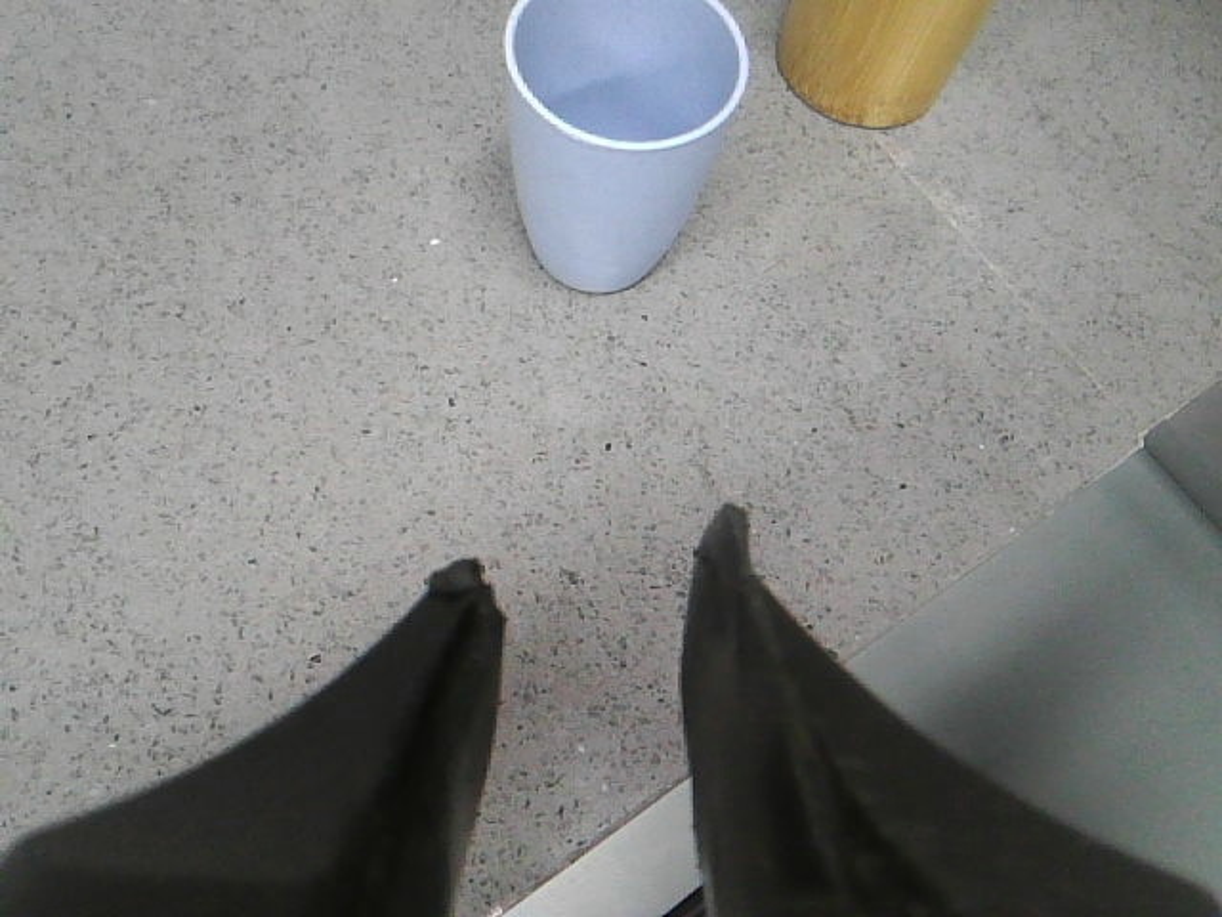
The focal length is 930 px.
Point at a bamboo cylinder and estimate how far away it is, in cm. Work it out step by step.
Location: (871, 62)
Endpoints: (779, 63), (955, 63)
Span in pixels = 955 - 779 = 176 px
True span ≈ 7.7 cm
Distance = focal length · true span / span in pixels = 930 · 7.7 / 176 = 40.7 cm
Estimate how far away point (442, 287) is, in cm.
37.9
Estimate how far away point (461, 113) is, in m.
0.418
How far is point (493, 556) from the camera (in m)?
0.335
